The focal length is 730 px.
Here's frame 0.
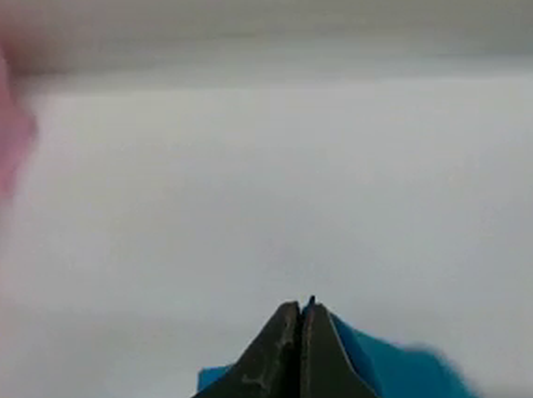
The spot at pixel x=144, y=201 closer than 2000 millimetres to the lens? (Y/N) Y.
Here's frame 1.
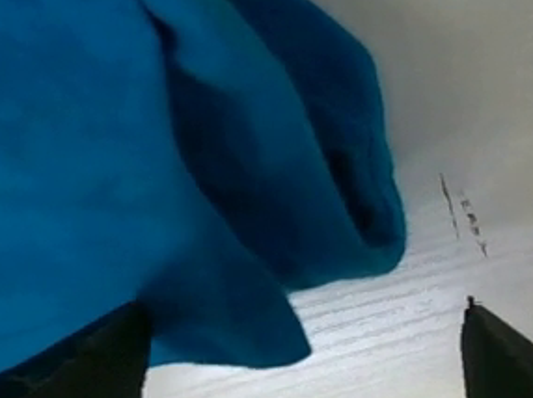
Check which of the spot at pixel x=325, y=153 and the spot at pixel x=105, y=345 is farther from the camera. The spot at pixel x=325, y=153.
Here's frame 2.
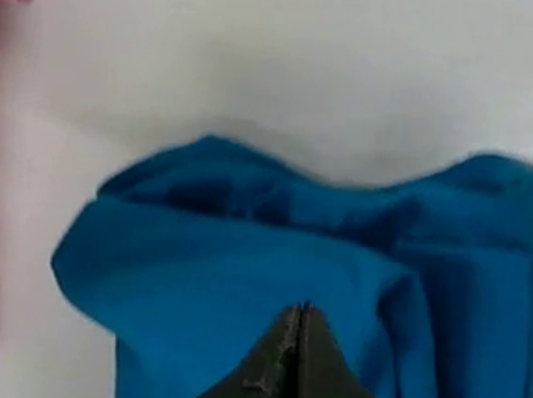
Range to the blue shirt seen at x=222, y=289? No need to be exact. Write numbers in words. Two hundred sixty-six millimetres.
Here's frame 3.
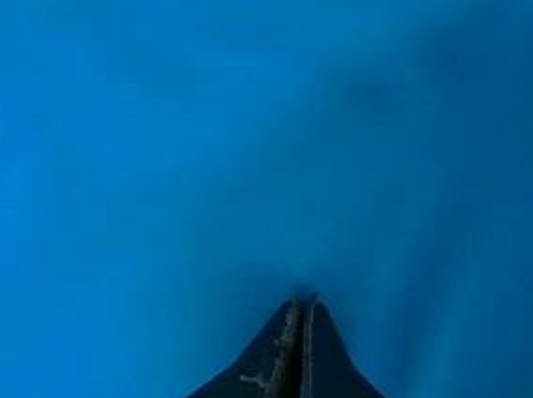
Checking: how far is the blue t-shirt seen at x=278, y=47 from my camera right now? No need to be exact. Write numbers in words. One hundred fifty-eight millimetres.
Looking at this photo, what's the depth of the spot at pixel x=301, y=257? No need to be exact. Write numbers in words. One hundred sixty-two millimetres.
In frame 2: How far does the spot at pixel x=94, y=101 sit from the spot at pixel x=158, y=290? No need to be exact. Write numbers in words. One hundred fifty-nine millimetres.
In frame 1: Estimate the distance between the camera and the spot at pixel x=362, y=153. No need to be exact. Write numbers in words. One hundred fifty-one millimetres.
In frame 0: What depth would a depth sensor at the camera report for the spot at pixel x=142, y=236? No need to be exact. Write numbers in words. Six hundred thirty millimetres.
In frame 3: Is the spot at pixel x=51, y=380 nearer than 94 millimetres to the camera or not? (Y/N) N.
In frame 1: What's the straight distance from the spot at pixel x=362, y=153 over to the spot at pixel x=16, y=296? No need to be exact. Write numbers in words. Eighty millimetres.
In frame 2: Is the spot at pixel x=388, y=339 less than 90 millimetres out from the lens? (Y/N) N.
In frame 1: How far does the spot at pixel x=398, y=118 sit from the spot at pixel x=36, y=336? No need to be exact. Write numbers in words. Ninety-three millimetres.
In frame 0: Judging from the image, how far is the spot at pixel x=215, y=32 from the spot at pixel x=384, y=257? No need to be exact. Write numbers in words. Two hundred sixty-eight millimetres.
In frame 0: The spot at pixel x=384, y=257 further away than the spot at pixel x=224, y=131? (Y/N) N.
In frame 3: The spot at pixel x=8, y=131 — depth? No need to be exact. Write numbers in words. One hundred sixty-seven millimetres.
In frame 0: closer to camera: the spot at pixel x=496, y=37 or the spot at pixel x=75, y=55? The spot at pixel x=496, y=37.
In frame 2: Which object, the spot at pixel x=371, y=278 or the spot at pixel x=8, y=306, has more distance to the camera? The spot at pixel x=8, y=306.
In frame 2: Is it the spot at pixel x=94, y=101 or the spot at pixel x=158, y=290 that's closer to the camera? The spot at pixel x=158, y=290.
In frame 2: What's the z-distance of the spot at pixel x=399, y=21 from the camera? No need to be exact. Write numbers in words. Two hundred eighty millimetres.
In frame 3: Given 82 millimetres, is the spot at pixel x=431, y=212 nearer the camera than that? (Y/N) N.
